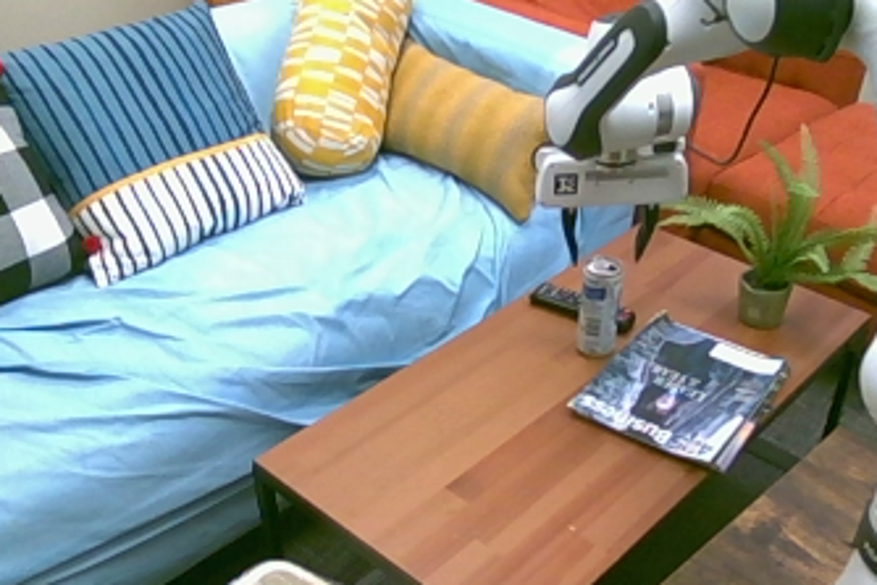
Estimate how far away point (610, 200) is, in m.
1.371
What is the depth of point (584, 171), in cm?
134.7
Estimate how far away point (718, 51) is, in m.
1.005
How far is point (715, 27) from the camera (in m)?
0.976
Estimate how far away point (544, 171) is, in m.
1.343
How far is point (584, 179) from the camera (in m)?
1.354
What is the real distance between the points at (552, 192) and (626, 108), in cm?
22.0
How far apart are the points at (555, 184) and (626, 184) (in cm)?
9.3
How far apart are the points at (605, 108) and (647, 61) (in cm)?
9.1
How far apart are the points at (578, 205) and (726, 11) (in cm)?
44.9
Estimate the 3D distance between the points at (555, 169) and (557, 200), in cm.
4.7
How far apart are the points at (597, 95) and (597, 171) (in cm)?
24.7
